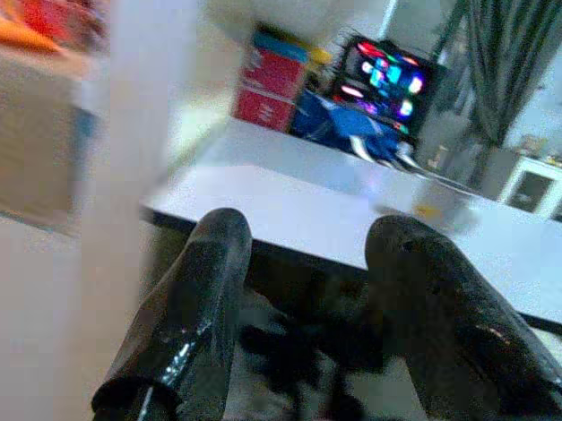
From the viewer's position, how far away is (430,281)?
0.070 meters

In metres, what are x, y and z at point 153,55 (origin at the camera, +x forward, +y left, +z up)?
(0.418, 0.148, 0.180)

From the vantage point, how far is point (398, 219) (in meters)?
0.091

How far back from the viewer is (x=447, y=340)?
0.064 meters

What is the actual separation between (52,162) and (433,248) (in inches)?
20.47

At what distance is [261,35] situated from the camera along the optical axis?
2.952 ft

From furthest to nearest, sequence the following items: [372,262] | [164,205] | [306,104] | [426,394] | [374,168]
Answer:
[306,104] → [374,168] → [164,205] → [372,262] → [426,394]

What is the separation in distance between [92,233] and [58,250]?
6.8 cm

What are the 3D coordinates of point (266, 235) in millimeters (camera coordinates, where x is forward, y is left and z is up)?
(383, 15, -26)

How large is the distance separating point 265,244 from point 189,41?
0.807 feet

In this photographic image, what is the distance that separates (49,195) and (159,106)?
8.18 inches

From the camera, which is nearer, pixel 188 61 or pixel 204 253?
pixel 204 253

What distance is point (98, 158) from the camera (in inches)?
18.38

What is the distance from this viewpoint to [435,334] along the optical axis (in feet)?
0.222

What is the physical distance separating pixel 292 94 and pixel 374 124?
293 millimetres

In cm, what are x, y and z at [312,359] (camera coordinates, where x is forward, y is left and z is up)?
(91.5, -7.8, -37.4)

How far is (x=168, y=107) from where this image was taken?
17.18 inches

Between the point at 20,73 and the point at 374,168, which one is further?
the point at 374,168

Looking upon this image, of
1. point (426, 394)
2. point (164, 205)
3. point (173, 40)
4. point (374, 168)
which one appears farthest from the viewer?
point (374, 168)

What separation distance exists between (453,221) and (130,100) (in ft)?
1.609

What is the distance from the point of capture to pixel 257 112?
97.4cm

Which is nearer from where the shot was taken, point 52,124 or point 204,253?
point 204,253

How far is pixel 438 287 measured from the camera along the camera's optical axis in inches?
2.67
